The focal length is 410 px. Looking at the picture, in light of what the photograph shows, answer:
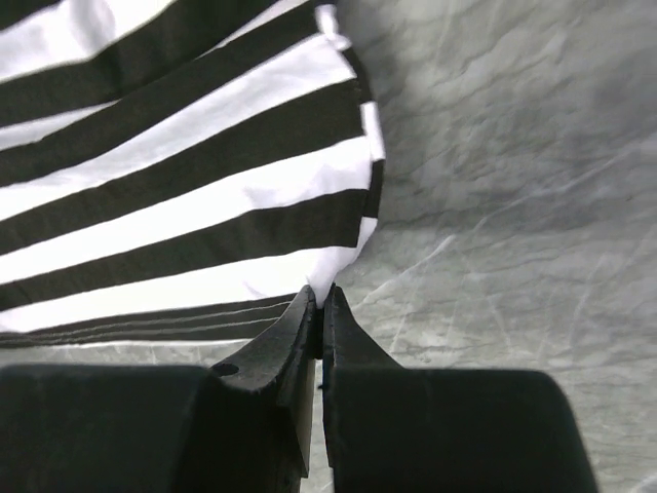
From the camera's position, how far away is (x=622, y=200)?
14.0cm

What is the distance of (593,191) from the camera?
0.14 metres

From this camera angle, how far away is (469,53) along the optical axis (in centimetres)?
12.9

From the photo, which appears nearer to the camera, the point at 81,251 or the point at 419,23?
the point at 419,23

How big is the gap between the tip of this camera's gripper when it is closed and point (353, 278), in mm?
44

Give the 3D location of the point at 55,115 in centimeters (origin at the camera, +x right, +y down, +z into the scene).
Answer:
(-12.7, -5.8, 18.0)

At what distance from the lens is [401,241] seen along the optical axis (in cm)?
17.3

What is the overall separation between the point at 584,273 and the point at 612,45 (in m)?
0.08

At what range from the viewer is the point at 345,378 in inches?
1.32

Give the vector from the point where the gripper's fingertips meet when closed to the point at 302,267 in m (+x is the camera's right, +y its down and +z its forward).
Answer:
(-0.010, -0.008, 0.029)

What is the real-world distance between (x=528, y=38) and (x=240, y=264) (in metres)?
0.15

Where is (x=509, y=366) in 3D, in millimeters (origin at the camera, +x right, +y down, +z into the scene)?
(83, 58, 193)

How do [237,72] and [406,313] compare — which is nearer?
[237,72]

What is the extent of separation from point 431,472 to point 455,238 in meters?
0.14

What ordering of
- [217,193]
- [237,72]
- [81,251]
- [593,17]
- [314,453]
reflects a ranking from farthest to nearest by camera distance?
[81,251]
[217,193]
[237,72]
[593,17]
[314,453]

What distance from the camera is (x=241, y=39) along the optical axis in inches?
5.58

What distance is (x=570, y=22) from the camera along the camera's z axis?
4.66 inches

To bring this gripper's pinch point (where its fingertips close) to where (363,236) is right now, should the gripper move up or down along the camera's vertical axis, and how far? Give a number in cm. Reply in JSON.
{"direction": "up", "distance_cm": 2.2}

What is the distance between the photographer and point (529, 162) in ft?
0.47

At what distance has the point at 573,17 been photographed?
11.8cm

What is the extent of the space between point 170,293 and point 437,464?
216 mm

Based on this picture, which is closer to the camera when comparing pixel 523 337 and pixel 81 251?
pixel 523 337

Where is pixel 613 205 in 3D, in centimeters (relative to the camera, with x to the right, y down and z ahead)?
(9.9, -1.4, 14.2)

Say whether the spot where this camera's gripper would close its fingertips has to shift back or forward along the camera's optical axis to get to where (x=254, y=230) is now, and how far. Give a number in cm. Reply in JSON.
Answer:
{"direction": "forward", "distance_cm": 3.0}

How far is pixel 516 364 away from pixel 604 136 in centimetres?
11.0

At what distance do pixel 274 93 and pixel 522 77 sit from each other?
0.277 feet

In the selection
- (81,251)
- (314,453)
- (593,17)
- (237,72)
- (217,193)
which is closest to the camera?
(314,453)
